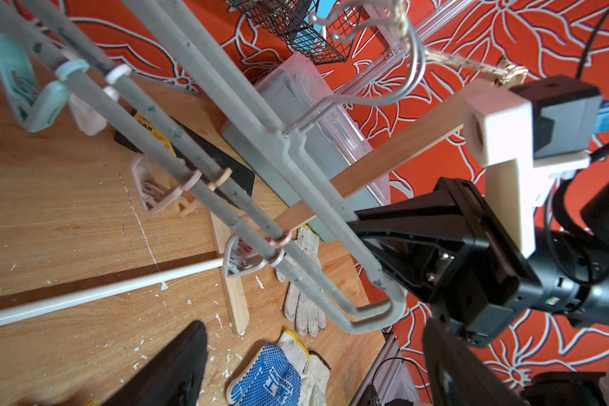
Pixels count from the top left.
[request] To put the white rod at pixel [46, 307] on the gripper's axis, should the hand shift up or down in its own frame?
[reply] Down
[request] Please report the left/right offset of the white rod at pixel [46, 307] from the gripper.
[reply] Left by 279 millimeters
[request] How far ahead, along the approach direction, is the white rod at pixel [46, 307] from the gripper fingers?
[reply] 118 millimeters
